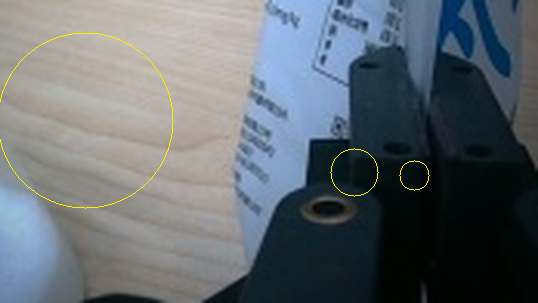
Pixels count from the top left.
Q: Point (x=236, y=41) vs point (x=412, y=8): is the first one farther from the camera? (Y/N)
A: Y
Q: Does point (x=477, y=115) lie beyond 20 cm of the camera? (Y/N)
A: N
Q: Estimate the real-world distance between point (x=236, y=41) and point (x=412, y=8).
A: 21.8 cm
